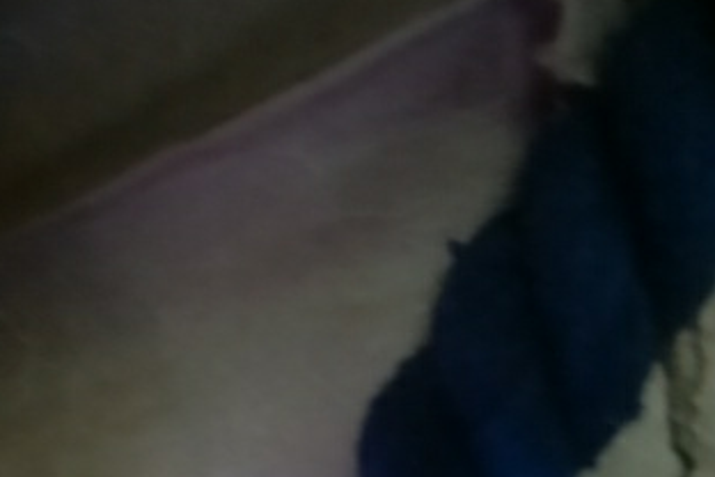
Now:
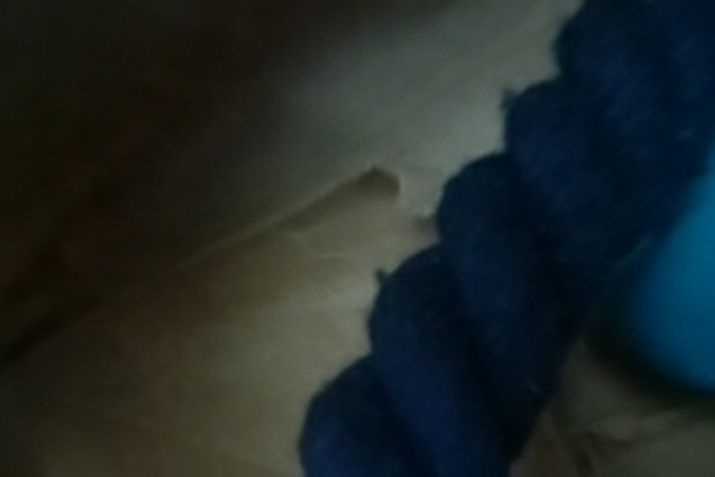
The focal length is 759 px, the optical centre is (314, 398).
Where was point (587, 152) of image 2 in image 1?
moved
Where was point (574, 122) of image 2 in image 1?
moved
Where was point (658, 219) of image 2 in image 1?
moved
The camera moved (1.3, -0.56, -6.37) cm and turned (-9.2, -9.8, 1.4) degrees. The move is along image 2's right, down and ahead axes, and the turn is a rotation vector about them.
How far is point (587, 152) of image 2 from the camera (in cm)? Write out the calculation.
Match in image 1: it moved, so can't triangulate
Depth ~ 8.4 cm
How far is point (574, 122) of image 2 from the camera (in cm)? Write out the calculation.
Match in image 1: it moved, so can't triangulate
Depth ~ 8.5 cm
